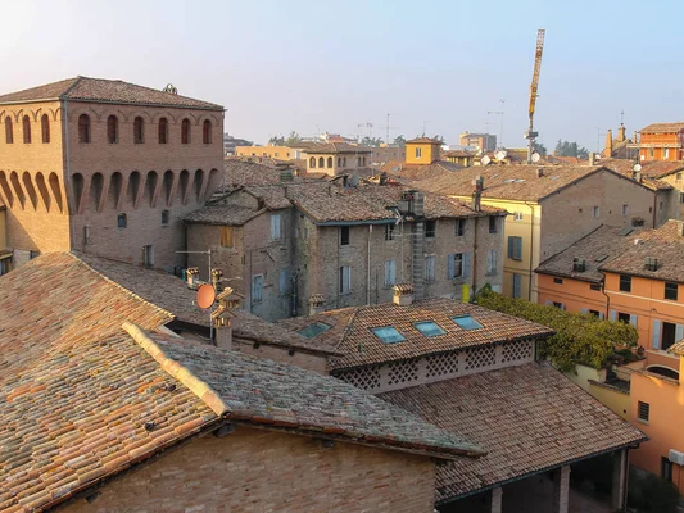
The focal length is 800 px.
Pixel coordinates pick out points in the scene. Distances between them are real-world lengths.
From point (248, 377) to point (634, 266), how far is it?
3188cm

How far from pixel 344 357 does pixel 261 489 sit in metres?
10.8

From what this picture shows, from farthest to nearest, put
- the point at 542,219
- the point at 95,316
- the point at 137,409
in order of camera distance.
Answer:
1. the point at 542,219
2. the point at 95,316
3. the point at 137,409

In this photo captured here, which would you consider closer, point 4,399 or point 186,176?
point 4,399

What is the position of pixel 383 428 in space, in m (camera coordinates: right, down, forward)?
(0.67, 2.81, 12.98)

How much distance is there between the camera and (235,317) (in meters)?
20.0

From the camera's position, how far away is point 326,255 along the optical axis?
36.6 metres

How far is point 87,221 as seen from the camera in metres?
32.9

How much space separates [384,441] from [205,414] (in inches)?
119

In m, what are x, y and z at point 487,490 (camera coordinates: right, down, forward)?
(3.75, 6.06, 20.71)

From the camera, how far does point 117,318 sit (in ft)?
65.4

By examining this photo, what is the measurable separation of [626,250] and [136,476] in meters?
37.3

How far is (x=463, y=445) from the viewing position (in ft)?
45.2

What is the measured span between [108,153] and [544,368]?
19315 millimetres

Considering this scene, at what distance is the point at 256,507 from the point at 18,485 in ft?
10.9

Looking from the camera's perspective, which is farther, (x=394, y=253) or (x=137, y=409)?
(x=394, y=253)

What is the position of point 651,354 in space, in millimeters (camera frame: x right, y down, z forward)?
(15174, 4818, 39419)

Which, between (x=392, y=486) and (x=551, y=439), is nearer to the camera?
(x=392, y=486)

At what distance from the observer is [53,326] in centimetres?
2151

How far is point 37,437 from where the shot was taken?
12196mm

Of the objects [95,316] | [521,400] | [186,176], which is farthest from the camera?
[186,176]

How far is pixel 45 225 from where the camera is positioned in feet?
108

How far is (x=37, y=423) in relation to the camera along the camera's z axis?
12685 millimetres
